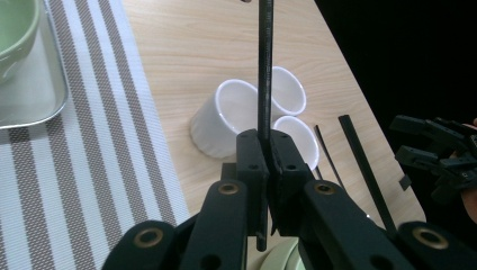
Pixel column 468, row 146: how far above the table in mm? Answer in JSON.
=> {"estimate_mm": 142}
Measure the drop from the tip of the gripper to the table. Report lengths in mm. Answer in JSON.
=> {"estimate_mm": 148}
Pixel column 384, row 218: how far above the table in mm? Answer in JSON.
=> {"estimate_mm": 0}
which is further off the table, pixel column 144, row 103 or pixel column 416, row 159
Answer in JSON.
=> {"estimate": "pixel column 416, row 159"}
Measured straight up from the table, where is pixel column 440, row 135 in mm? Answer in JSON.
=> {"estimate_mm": 122}
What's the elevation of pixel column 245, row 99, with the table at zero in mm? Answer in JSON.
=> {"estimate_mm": 51}
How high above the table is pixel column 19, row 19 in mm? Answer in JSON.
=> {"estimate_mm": 41}
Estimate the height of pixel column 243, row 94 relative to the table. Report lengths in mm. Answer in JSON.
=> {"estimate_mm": 57}
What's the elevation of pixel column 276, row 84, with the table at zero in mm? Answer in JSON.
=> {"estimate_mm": 49}
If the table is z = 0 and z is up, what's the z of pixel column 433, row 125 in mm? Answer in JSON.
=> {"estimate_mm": 120}
